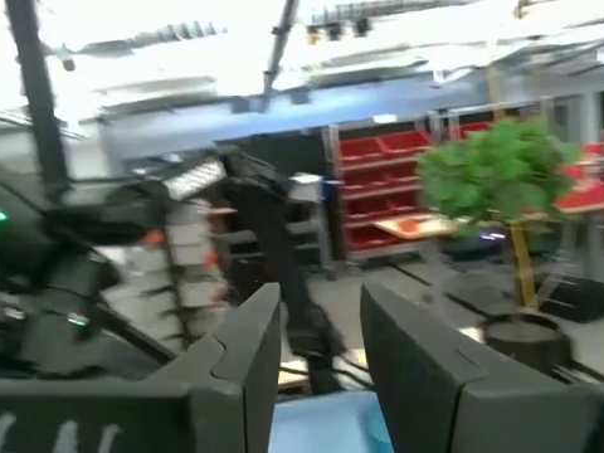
Is it more than 20 cm from the camera to the spot at pixel (x=130, y=199)? (Y/N)
Y
Depth ordering question: the spot at pixel (x=220, y=220) in front of the spot at pixel (x=188, y=118) relative to the camera? (Y/N)
Y
The spot at pixel (x=269, y=110) vs the spot at pixel (x=478, y=302): how much deeper into the scene is the first? Give it in cm.
Roughly 138 cm
Determine the distance from the spot at pixel (x=130, y=199) to the spot at pixel (x=220, y=220). Give it in cm.
Roughly 366 cm
Give me the depth of the spot at pixel (x=587, y=24). Give it in cm.
Roughly 427 cm
Estimate how far from the lens the spot at pixel (x=350, y=272) is. Give it in cm.
Roughly 441 cm
need distance the spot at pixel (x=188, y=118) to the spot at pixel (x=269, y=110)
Give it in cm.
Roughly 93 cm
